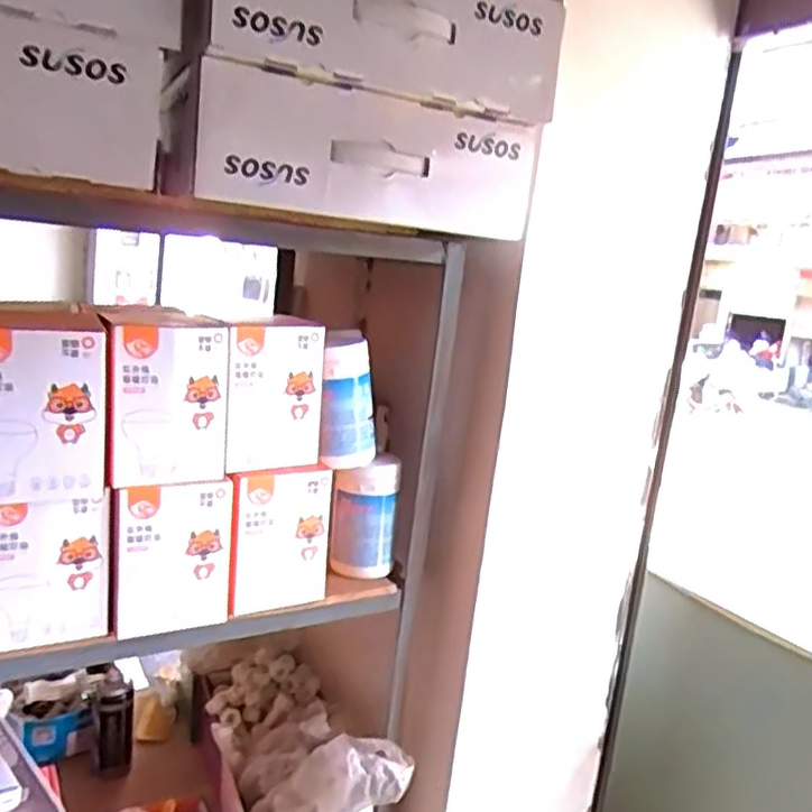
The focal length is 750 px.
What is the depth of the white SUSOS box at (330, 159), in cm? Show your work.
Edges: (172, 121), (532, 186)
Actual size ~ 39.3 cm
Size in pixels = sqrt((532 - 172)**2 + (186 - 121)**2) = 366 px
Distance = focal length * actual size / size in pixels = 750 * 39.3 / 366 = 80.5 cm
